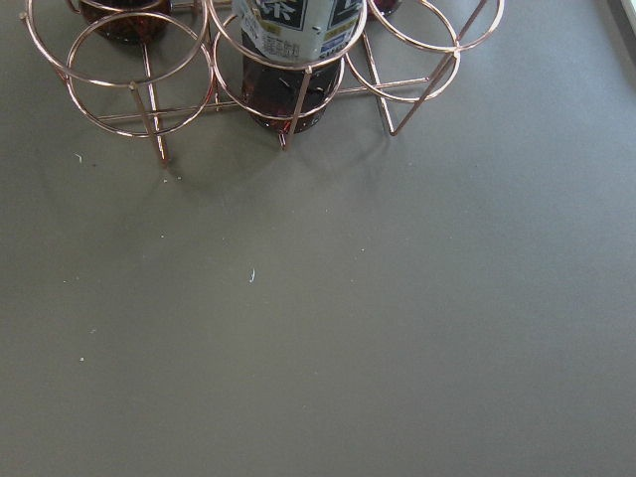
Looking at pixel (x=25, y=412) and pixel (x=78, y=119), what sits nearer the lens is pixel (x=25, y=412).
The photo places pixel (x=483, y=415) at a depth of 339 mm.
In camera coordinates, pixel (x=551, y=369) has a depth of 356 mm.
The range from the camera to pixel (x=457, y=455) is 330 mm.
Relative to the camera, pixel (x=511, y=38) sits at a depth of 417 mm.
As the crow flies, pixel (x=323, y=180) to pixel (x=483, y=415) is 212 mm.
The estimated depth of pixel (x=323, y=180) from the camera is 357 mm.
